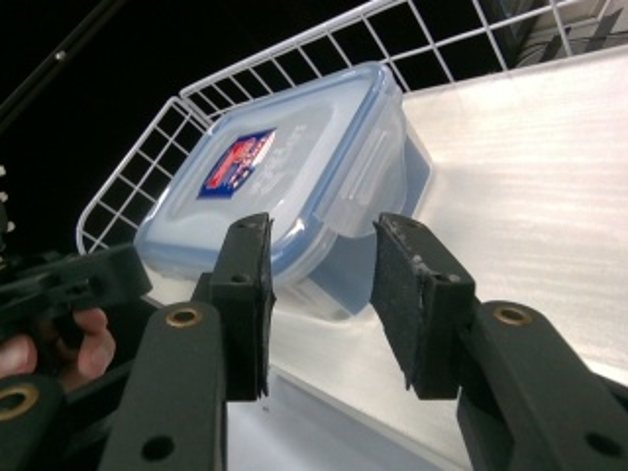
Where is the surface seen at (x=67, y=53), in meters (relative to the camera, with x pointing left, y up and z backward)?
(0.589, 0.435, -0.992)

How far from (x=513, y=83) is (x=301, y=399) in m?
0.334

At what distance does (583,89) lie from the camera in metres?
0.171

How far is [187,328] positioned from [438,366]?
0.155 feet

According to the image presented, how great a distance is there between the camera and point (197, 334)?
0.210ft

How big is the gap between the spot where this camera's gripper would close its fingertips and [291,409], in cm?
34.7

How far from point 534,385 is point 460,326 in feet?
0.070

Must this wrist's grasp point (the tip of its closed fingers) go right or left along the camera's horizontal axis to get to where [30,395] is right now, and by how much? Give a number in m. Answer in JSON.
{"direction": "left", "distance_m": 0.042}

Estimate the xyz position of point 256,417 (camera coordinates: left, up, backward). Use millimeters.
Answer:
(60, -188, -441)

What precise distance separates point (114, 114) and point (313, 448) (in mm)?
1000

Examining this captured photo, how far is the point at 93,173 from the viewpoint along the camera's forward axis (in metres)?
1.058

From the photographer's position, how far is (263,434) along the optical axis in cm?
41.9

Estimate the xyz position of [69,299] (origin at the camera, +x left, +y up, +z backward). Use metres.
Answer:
(0.119, -0.031, -0.203)

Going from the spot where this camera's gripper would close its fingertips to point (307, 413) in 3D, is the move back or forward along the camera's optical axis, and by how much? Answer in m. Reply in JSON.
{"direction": "forward", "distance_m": 0.289}

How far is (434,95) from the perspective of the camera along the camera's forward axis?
0.228 m

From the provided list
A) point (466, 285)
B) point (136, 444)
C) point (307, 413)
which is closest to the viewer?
point (136, 444)

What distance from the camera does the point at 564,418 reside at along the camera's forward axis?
0.053m

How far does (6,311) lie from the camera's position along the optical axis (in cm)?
19.1

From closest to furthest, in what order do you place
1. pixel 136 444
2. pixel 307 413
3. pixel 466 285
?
pixel 136 444, pixel 466 285, pixel 307 413

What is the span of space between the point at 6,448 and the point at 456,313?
0.226 ft

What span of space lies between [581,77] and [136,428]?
0.199 metres

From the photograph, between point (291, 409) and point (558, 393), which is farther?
point (291, 409)

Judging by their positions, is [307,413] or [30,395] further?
[307,413]

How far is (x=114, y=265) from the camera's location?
192mm

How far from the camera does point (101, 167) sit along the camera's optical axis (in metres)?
1.067

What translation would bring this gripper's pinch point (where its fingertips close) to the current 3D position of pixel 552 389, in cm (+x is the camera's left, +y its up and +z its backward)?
(-2.7, -1.4, 5.5)
